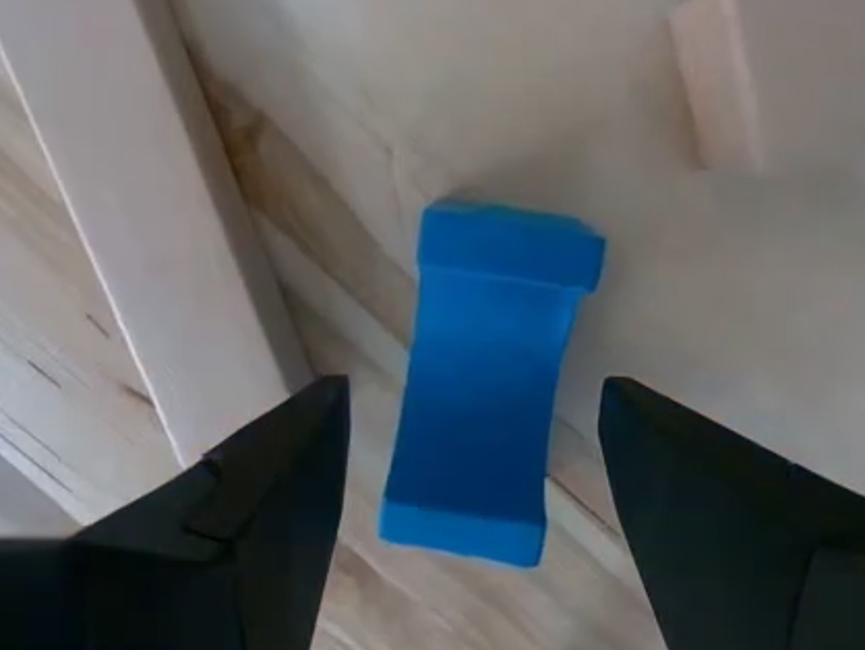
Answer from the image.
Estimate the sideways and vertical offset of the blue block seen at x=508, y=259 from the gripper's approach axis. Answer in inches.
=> 0.1 in right, then 0.9 in up
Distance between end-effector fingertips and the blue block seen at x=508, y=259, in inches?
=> 1.0 in
